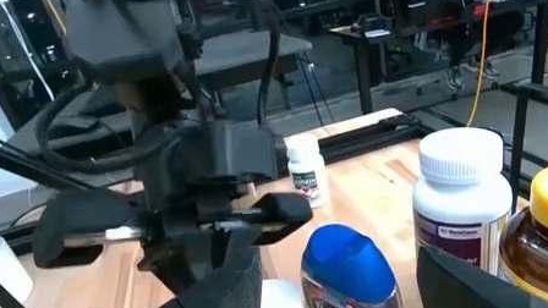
Query: Seen from the camera, to align the gripper with the white cap at pixel (462, 153), should I move the white cap at pixel (462, 153) left or right?
Result: left
Query: To slide the white bottle at pixel (462, 193) to the horizontal centre of the photo, which way should it move, right or left?
Result: left
Query: Turned a quarter turn clockwise, would the white cap at pixel (462, 153) sit above the blue-capped bottle at pixel (348, 280) in the picture?
Result: no
Query: Scanning the photo from its right edge to its left, does the centre come before or after the white bottle at pixel (462, 193)?
Result: after
Query: If the photo were read like a map with north at the top, which of the blue-capped bottle at pixel (348, 280) or the white cap at pixel (462, 153) would be further north?
Result: the white cap
